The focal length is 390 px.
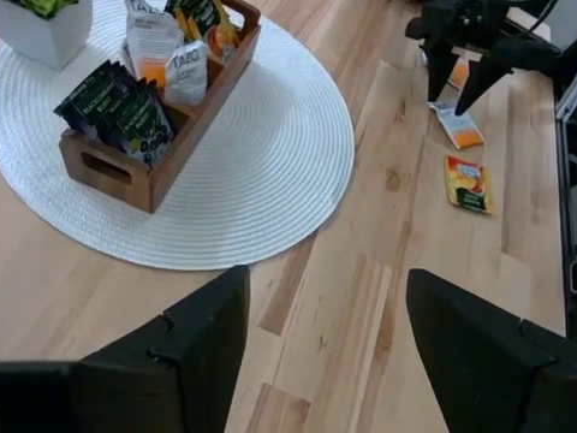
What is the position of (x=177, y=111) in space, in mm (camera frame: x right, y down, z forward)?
(-100, -94, 353)

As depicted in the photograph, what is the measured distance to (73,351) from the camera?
0.955 feet

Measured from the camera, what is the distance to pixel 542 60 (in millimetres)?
451

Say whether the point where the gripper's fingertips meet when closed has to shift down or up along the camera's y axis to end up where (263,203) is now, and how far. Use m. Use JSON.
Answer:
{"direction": "up", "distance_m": 0.033}

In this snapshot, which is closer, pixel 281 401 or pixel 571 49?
pixel 281 401

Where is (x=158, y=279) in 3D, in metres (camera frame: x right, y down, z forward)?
(-0.110, 0.053, 0.332)

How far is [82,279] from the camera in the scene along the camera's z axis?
1.032 feet

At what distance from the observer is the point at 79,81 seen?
0.394 m

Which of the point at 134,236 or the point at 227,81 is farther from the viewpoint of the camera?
the point at 227,81

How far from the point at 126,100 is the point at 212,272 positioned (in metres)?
0.158

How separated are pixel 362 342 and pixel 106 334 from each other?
8.61 inches

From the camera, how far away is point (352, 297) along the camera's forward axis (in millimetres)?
378

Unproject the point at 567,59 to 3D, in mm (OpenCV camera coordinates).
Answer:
(510, -286, 687)

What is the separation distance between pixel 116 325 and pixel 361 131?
0.346 meters

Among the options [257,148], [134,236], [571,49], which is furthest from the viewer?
[571,49]

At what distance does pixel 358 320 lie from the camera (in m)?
0.369

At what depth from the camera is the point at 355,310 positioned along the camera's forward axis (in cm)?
37.2

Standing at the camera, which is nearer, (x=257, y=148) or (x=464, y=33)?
(x=257, y=148)

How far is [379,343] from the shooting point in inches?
14.36

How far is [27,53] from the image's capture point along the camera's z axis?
0.378 m

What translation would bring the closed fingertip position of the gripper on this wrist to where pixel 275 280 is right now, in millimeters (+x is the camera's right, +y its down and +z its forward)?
(-25, 40, 254)

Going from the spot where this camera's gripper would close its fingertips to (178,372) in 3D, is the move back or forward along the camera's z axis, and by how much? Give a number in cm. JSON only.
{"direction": "back", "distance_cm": 5.1}

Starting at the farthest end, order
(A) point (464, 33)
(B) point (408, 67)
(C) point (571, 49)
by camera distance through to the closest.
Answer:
(C) point (571, 49) > (B) point (408, 67) > (A) point (464, 33)

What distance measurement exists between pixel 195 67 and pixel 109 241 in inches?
6.88

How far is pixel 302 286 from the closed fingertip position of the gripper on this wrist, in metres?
0.263

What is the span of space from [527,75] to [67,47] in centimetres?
72.5

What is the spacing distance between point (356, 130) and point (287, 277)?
0.219 meters
